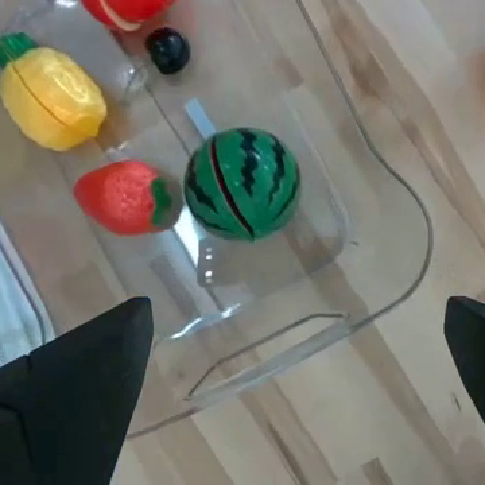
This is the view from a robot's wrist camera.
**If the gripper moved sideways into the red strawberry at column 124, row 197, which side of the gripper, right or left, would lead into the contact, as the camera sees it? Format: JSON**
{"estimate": "left"}

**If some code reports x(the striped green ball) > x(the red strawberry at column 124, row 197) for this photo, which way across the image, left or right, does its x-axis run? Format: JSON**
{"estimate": "right"}

